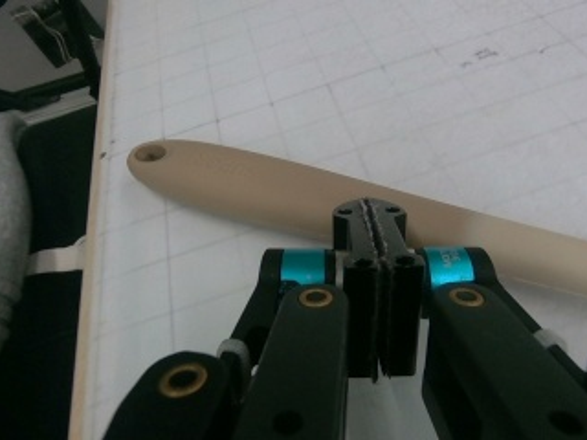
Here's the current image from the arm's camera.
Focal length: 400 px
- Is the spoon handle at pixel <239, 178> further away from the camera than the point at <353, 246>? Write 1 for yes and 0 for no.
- 1
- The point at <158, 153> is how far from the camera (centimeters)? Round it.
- 14 centimeters
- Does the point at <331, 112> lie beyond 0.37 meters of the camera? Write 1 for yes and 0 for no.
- 0
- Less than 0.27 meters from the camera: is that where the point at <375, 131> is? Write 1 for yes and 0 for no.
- 1
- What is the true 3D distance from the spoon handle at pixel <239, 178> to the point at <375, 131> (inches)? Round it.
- 2 inches
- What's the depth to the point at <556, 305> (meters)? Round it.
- 0.09 meters
